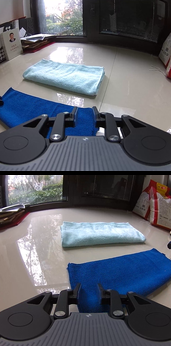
| the folded pale towel at pixel <100, 234> vs the blue towel at pixel <123, 272> nearer | The blue towel |
| more distant: pixel <137, 242> or the table at pixel <21, 267> | Pixel <137, 242> |
| 3D dist the blue towel at pixel <123, 272> to the table at pixel <21, 267> | 24.6 centimeters |
| pixel <27, 234> camera range | 34.2 centimeters |
| 3D dist the folded pale towel at pixel <100, 234> to pixel <149, 226> | 47.4 centimeters |
| distance between pixel <27, 234> and pixel <104, 307> | 37.8 centimeters |
| pixel <149, 226> z distance from camera | 53.2 centimeters |
